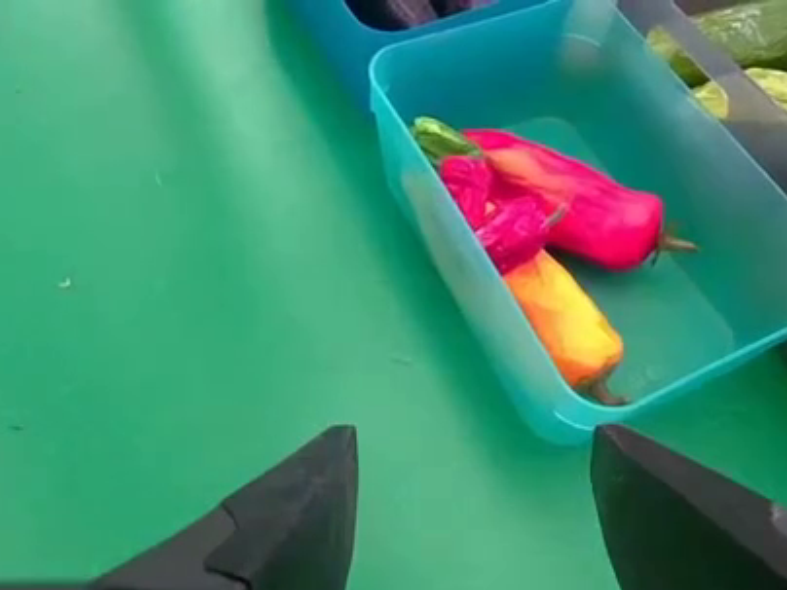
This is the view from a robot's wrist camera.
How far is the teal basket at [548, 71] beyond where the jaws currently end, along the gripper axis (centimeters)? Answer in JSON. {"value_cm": 25.9}
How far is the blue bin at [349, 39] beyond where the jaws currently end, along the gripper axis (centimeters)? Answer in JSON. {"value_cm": 24.5}
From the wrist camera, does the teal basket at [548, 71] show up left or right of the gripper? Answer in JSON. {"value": "right"}
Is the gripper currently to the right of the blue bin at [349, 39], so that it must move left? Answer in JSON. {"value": true}
